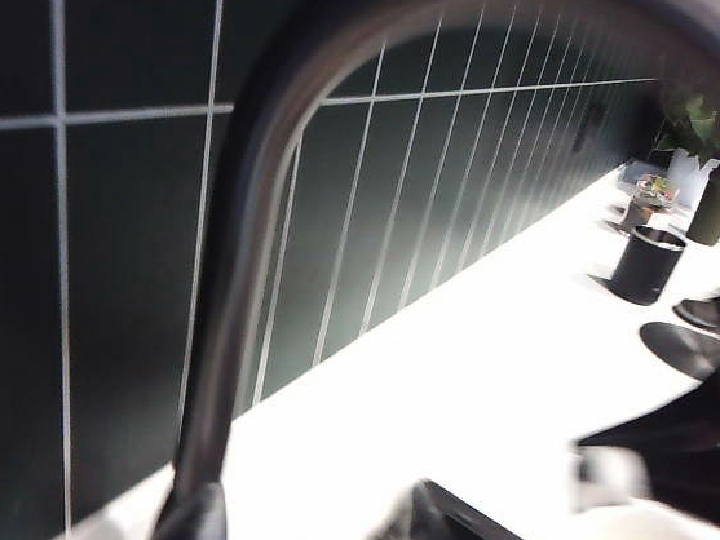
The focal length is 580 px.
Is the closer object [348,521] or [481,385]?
[348,521]

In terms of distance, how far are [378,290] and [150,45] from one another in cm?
37.0

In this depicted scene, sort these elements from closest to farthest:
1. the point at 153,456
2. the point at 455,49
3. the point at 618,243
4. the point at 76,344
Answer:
the point at 76,344 → the point at 153,456 → the point at 455,49 → the point at 618,243

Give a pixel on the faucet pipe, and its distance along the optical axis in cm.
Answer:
(237, 286), 22.0 cm

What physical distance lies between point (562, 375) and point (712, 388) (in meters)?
0.432

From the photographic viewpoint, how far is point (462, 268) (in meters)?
0.791

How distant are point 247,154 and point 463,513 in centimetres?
39.1

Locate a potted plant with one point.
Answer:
[709,176]

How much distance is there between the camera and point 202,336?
233mm

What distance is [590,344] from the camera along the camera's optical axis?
78.6 centimetres

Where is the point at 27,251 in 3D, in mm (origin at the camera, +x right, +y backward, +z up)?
(-134, -240, 8)

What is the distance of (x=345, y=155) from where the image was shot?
425 millimetres

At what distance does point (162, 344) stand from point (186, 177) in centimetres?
10.1

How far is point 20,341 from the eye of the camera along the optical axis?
0.837 ft

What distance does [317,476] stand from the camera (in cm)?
49.0

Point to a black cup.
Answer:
[646, 262]

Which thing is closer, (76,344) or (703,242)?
(76,344)

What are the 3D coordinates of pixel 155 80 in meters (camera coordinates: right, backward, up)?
(-0.088, -0.257, 0.082)

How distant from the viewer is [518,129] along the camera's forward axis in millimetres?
734

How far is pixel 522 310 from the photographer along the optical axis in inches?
32.83
